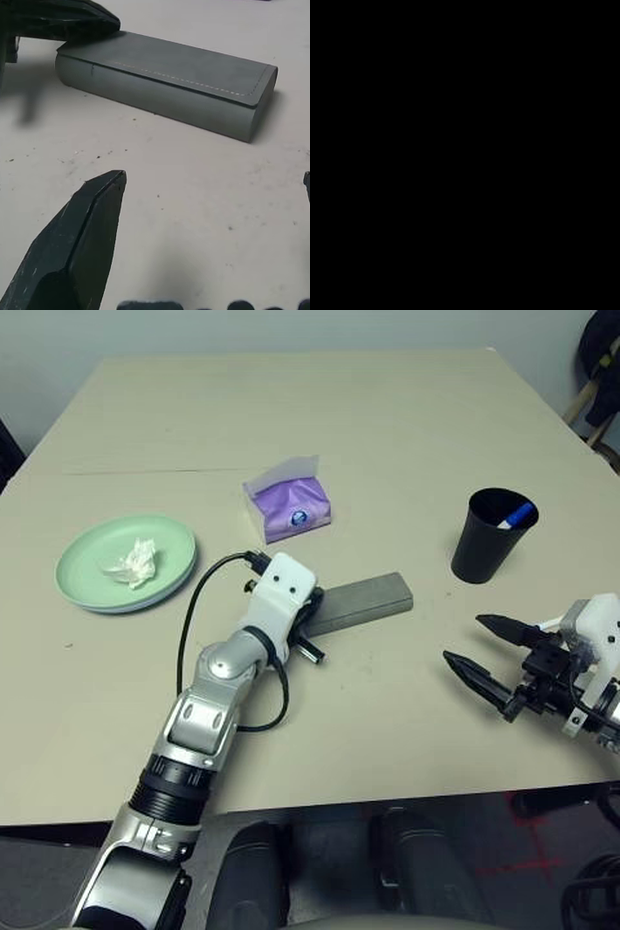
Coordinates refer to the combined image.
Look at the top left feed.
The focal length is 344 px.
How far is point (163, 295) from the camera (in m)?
0.151
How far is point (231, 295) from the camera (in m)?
0.151
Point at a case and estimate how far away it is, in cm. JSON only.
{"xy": [166, 83], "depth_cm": 21.5}
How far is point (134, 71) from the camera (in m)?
0.222
